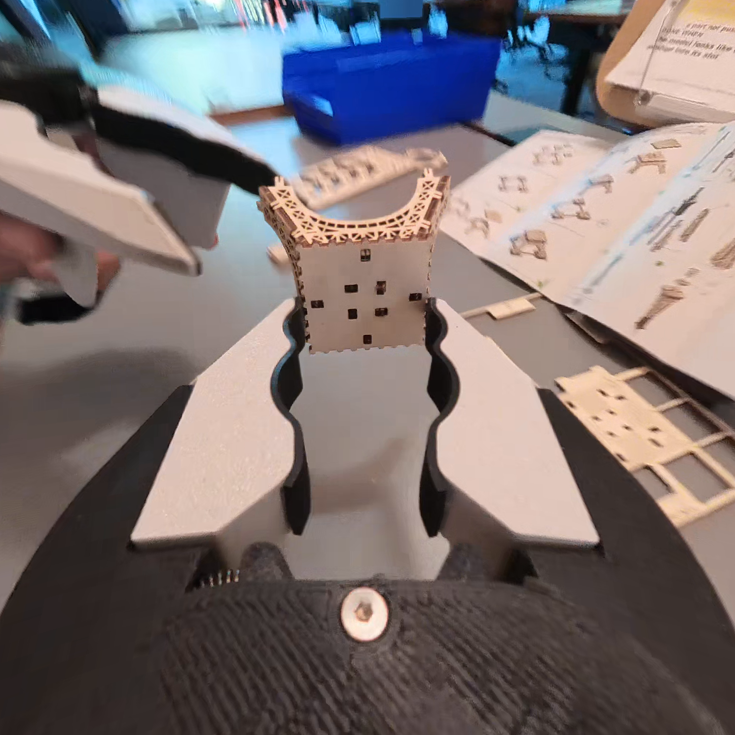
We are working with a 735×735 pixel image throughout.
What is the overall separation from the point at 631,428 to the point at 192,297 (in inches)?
12.36

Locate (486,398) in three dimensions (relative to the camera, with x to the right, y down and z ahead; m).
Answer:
(0.026, 0.006, 0.090)

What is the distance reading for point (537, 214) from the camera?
32.9 cm

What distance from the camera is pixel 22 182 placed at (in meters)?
0.106

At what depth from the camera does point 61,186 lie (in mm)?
108

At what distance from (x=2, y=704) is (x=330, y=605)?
3.8 cm

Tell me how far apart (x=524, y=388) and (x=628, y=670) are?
54 mm

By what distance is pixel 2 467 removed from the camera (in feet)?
0.707

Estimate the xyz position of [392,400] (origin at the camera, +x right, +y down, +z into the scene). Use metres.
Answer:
(0.015, 0.018, 0.241)

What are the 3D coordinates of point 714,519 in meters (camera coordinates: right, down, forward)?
(0.160, 0.069, 0.191)

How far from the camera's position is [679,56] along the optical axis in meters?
0.294

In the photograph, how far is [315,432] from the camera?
227 mm

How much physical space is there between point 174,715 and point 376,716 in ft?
0.069

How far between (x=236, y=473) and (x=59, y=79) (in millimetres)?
184

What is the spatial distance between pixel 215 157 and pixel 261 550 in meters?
0.153

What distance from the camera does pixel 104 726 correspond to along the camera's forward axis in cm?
4.4

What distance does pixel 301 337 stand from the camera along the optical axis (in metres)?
0.128

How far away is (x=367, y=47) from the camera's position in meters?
0.657
